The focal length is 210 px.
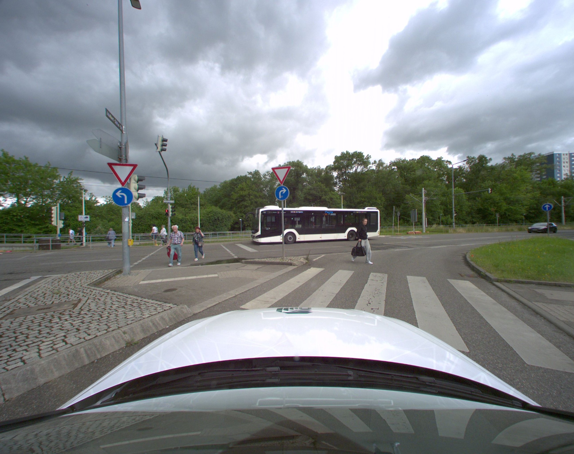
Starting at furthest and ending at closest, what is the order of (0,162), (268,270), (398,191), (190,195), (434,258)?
(398,191) → (190,195) → (0,162) → (434,258) → (268,270)

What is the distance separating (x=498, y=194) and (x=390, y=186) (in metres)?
28.1

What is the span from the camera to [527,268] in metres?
6.16

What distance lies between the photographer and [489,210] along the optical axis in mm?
59088

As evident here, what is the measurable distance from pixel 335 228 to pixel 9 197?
138 ft

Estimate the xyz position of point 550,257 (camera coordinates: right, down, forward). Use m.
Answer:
(9.09, 1.11, 7.52)

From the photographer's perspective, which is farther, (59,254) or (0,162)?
(0,162)

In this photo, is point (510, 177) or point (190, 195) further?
point (510, 177)

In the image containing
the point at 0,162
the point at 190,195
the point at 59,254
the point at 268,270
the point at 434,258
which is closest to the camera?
the point at 268,270

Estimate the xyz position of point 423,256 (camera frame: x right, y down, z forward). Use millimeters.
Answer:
(6166, 1394, 9974)

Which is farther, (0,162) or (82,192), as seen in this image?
(82,192)

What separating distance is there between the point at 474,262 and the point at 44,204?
145 ft

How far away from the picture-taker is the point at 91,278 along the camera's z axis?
5.86 m

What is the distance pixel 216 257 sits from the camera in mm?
10379

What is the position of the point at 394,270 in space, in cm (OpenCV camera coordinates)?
(342, 145, 712)

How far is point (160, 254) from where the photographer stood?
39.5 feet

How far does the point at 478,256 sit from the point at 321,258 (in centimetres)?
612

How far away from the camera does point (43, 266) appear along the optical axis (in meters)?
8.66

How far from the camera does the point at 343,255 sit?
10326mm

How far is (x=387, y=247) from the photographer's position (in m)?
13.8

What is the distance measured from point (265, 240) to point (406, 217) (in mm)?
50322

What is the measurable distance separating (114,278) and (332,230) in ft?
49.9

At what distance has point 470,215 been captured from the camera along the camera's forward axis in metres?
61.5
